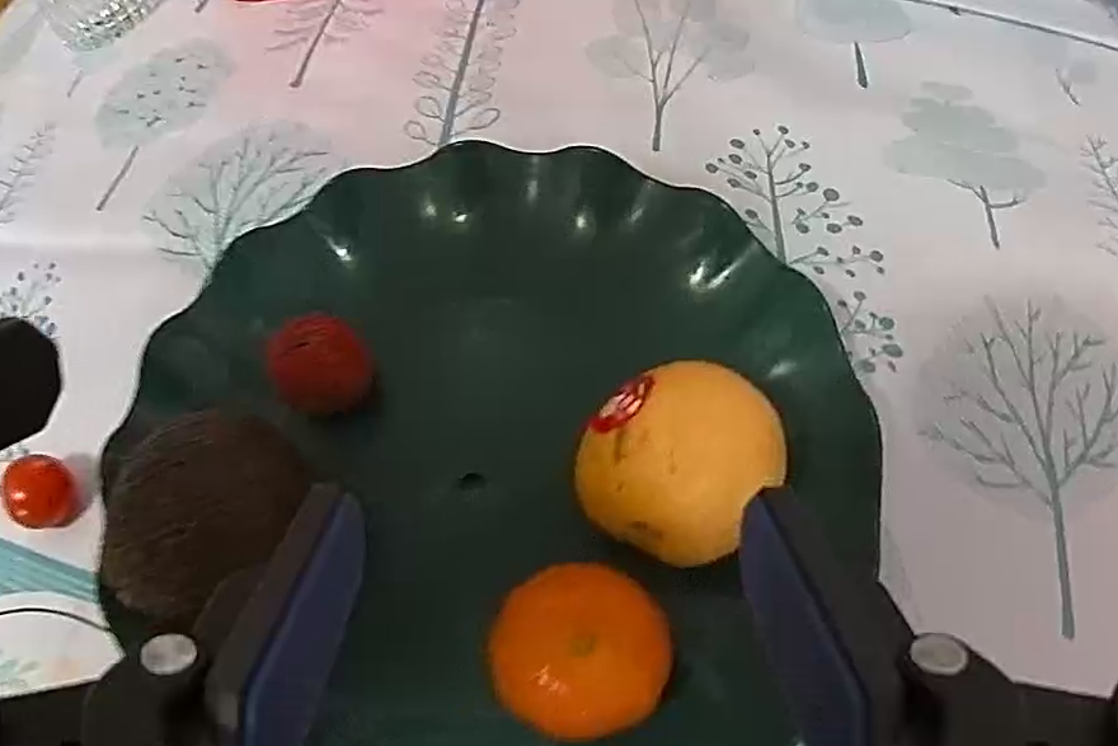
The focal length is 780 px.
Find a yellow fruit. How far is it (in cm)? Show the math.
Pixel: (671, 464)
Edges: (623, 540), (740, 377)
Apparent span = √((740 - 623)² + (540 - 377)²) = 201 px
True span ≈ 5.1 cm
Depth = focal length · true span / apparent span = 780 · 5.1 / 201 = 19.8 cm
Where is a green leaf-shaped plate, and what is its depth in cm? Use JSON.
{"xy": [508, 286], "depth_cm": 26.4}
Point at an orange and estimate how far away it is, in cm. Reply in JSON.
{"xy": [579, 647], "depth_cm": 17.1}
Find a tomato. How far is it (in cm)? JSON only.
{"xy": [42, 498], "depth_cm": 22.7}
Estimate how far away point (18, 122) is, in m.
0.382
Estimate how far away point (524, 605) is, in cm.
18.2
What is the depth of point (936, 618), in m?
0.195
